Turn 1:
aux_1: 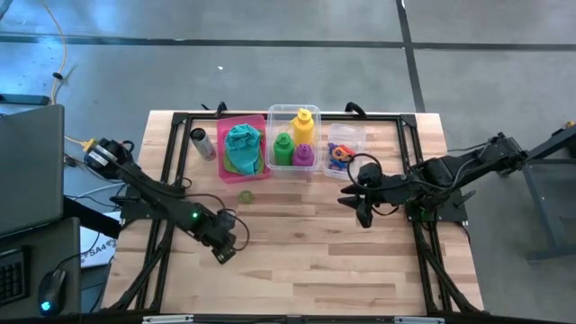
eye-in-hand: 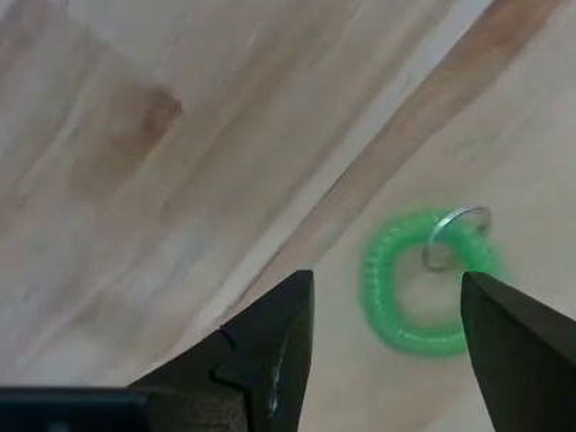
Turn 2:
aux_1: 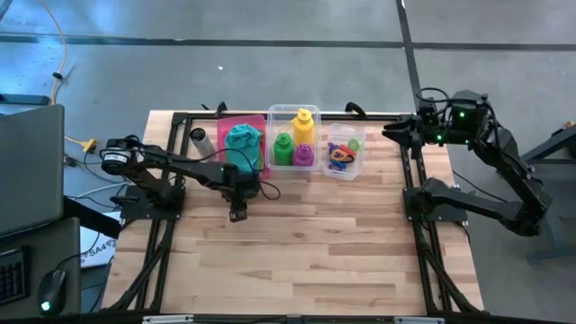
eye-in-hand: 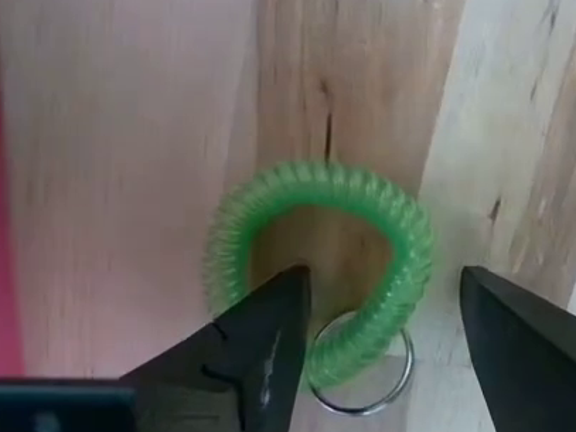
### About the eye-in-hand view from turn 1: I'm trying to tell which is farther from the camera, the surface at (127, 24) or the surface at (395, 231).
The surface at (395, 231).

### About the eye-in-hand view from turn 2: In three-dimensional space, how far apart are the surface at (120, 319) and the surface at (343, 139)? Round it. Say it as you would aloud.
Two inches.

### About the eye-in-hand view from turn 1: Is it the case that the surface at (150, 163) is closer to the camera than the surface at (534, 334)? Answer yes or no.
No.

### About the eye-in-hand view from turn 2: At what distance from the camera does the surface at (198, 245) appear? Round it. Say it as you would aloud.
Four inches.

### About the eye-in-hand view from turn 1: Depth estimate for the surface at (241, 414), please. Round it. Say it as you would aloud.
Two inches.

